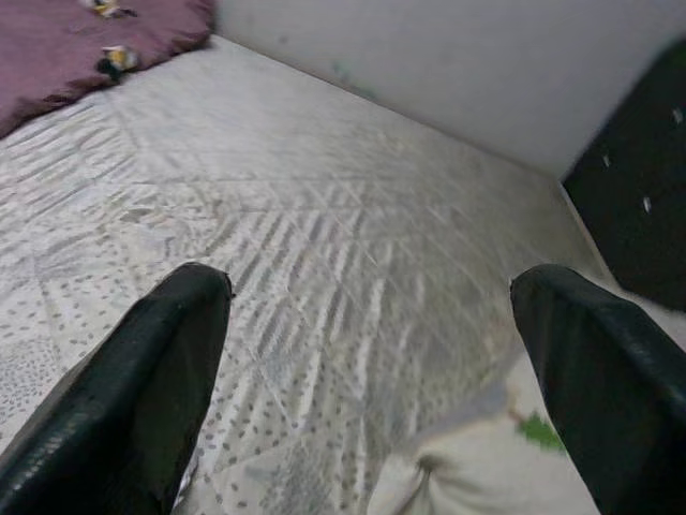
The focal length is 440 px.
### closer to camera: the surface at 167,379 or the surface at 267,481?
The surface at 167,379

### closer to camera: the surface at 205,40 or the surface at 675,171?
The surface at 675,171

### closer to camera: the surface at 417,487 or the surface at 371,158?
The surface at 417,487

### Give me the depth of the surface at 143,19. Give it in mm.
Approx. 1150 mm

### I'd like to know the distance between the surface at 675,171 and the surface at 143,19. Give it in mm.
Approx. 1376 mm

